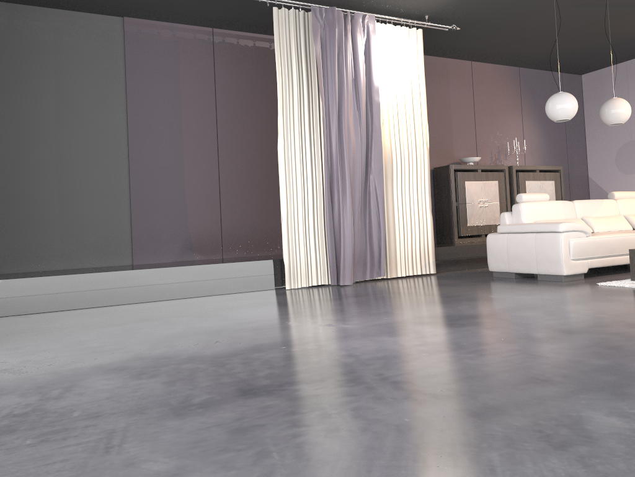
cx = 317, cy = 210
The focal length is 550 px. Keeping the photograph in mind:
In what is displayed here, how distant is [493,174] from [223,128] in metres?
3.89

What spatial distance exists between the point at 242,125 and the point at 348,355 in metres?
4.52

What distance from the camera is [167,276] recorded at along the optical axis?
5.07 meters

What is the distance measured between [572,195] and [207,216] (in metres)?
6.22

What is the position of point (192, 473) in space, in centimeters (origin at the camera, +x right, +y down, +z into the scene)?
(-30, 63, 133)

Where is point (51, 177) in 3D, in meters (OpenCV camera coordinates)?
(-2.71, -0.34, 5.60)

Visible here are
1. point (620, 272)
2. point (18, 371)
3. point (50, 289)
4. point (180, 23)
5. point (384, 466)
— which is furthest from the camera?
point (180, 23)

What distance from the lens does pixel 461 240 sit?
24.6 ft

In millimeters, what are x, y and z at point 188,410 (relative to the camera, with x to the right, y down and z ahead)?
(-426, 656, 1808)

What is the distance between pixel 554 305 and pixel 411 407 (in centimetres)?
229

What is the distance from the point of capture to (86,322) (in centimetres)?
393

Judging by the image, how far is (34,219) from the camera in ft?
18.1

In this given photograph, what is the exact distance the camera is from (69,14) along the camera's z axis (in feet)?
18.9

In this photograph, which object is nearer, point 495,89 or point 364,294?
point 364,294

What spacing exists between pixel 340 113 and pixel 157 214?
2292mm

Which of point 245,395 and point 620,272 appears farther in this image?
point 620,272

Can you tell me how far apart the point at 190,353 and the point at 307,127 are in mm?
3378

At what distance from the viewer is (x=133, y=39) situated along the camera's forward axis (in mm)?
6027

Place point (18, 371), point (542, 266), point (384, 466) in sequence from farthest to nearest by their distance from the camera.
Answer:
point (542, 266)
point (18, 371)
point (384, 466)

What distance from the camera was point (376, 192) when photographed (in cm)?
583

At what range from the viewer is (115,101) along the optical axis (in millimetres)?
5926

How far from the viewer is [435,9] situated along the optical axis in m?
6.21

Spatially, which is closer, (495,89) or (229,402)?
(229,402)
